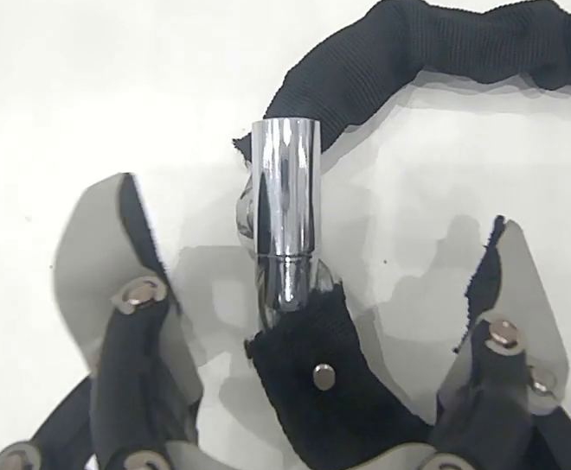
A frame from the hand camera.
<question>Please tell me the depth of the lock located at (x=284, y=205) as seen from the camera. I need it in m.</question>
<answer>It's 0.105 meters away.</answer>
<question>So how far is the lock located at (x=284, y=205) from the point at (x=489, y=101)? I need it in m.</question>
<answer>roughly 0.089 meters</answer>
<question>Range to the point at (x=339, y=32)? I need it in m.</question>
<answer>0.135 meters or so.</answer>
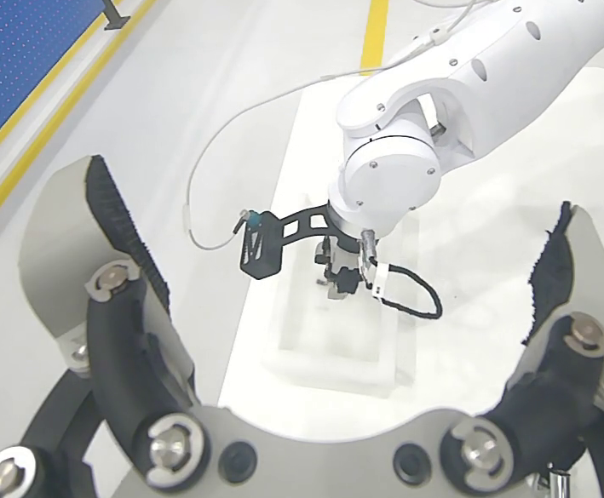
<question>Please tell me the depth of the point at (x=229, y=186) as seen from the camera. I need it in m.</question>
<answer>It's 1.558 meters away.</answer>
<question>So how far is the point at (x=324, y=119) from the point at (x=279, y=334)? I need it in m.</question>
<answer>roughly 0.415 meters</answer>
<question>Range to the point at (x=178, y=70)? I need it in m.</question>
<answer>2.072 meters or so.</answer>
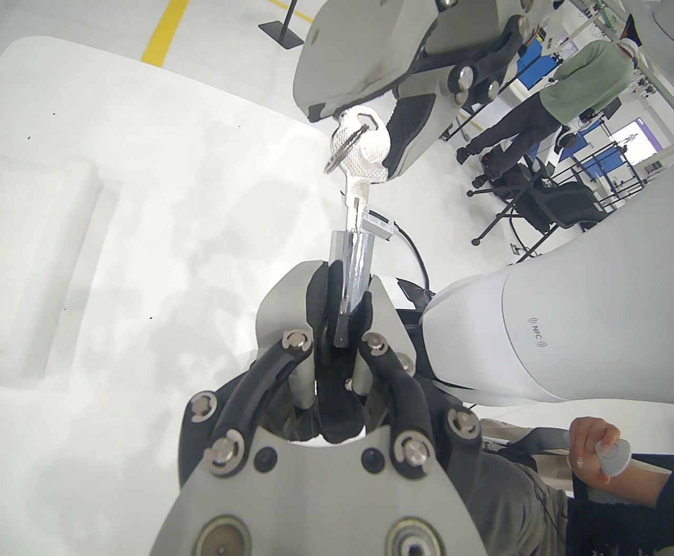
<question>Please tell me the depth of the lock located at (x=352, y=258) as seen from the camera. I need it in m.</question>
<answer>It's 0.106 meters away.</answer>
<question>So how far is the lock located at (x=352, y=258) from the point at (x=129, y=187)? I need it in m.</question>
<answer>roughly 0.389 meters</answer>
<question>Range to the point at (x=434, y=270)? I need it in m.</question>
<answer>1.678 meters or so.</answer>
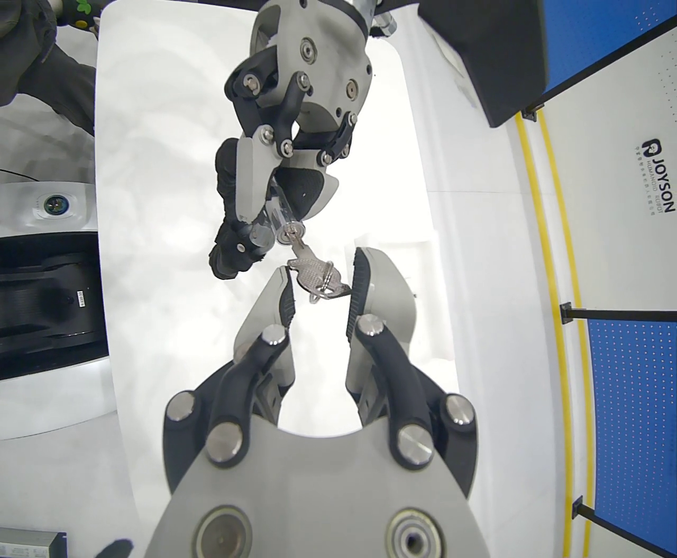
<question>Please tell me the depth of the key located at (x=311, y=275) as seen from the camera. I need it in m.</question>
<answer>It's 0.116 meters away.</answer>
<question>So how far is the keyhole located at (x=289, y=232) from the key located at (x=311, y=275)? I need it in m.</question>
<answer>roughly 0.039 meters</answer>
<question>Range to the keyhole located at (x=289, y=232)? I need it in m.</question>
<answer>0.143 meters or so.</answer>
